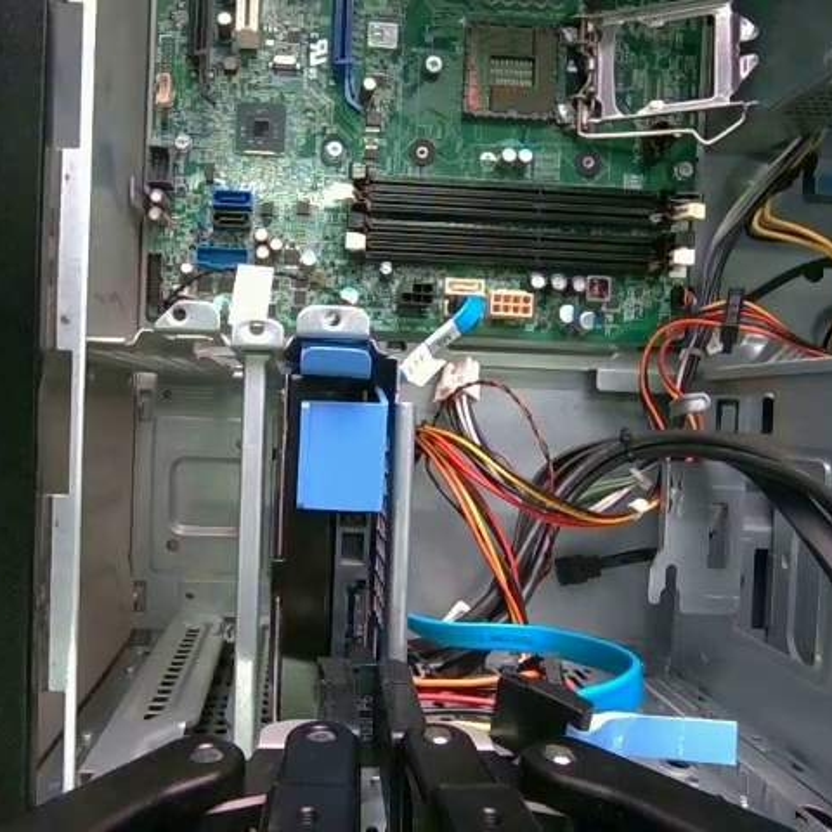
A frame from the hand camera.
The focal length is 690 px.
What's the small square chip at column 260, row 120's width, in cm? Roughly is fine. 2 cm
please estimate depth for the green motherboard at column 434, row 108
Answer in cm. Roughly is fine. Somewhere near 31 cm.
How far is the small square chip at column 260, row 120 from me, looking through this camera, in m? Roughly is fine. Somewhere near 0.30 m.
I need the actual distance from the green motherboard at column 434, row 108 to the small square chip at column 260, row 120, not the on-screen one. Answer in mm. About 78 mm, straight-line.
